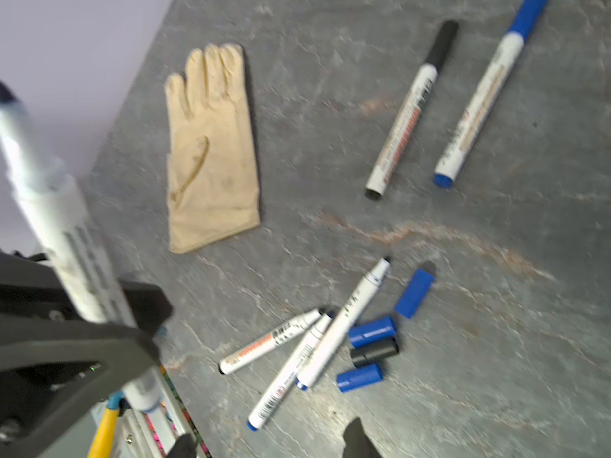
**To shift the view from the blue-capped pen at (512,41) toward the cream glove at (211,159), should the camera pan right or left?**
left

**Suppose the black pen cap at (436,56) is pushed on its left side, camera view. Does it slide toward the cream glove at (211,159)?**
no

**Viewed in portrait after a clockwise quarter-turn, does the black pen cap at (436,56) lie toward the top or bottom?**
bottom

